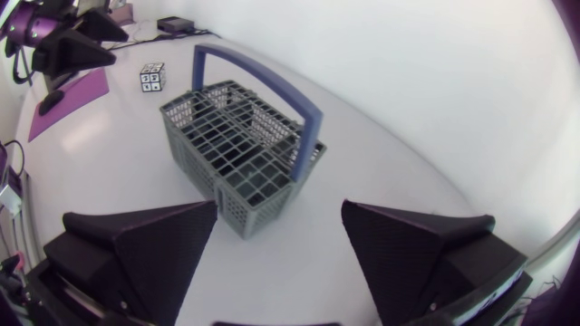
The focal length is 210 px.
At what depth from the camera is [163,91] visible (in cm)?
48.3

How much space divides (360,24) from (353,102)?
0.842 feet

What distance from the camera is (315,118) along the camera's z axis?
19.0cm

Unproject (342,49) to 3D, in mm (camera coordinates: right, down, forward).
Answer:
(187, -320, 562)

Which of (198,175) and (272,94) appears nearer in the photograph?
(198,175)

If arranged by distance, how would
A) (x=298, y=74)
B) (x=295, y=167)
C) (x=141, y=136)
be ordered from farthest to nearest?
(x=298, y=74), (x=141, y=136), (x=295, y=167)

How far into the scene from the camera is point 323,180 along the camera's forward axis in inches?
15.83

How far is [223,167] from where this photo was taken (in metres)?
0.23

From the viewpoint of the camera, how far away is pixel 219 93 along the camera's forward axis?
33.8 cm

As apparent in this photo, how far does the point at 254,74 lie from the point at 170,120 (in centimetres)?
14.5

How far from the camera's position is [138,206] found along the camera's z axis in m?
0.27

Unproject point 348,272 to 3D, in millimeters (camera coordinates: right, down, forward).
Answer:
(109, 195, 284)

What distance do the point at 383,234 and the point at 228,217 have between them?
0.25 meters

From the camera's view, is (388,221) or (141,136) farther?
(141,136)

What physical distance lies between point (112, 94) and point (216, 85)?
39.0 centimetres

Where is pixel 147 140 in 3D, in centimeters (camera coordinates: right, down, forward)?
(-28.1, -2.5, 36.5)

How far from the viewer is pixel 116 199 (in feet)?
0.88

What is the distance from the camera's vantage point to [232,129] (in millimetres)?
272

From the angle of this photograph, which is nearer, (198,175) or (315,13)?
(198,175)

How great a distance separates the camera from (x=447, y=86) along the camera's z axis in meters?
0.41

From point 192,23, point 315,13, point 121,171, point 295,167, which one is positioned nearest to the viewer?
point 295,167

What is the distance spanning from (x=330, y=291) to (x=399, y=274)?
0.878 feet

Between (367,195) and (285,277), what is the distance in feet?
0.79
